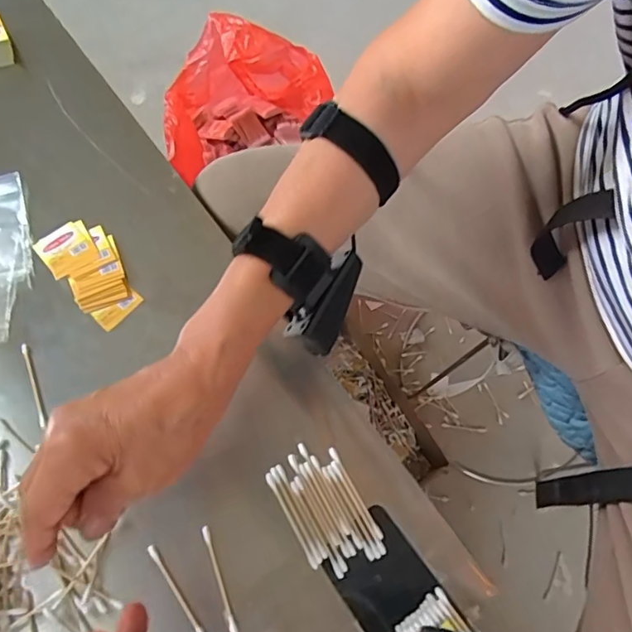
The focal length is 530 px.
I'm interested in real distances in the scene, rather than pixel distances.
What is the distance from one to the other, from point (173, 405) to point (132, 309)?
0.628 feet

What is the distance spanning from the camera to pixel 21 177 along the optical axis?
47.2 centimetres

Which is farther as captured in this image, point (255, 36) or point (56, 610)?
point (255, 36)

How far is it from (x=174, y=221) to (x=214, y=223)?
0.04 meters

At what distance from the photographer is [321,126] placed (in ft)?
1.02

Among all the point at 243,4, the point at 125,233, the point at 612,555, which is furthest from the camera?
the point at 243,4

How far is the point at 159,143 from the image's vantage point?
3.705 ft

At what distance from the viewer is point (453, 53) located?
0.913 feet

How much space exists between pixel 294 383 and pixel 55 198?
0.898ft

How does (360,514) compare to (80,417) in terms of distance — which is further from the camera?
(360,514)

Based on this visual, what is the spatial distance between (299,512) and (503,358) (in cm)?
26.0

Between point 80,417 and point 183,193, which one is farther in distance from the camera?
point 183,193

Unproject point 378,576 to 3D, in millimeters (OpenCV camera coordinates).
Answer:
(45, 185, 391)

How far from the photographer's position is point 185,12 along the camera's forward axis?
116.4 centimetres

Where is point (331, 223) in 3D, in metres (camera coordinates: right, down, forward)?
(0.010, -0.057, 0.324)

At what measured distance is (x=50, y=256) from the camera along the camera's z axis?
17.85 inches

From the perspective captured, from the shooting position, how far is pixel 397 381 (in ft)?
3.02

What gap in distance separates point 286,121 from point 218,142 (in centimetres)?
13.8

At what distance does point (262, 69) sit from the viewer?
2.930 feet

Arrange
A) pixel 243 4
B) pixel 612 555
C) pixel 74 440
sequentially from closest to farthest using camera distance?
pixel 74 440 < pixel 612 555 < pixel 243 4

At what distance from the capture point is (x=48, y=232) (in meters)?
0.47

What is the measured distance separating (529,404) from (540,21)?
2.522 ft

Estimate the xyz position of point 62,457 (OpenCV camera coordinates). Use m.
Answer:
(-0.125, 0.069, 0.267)
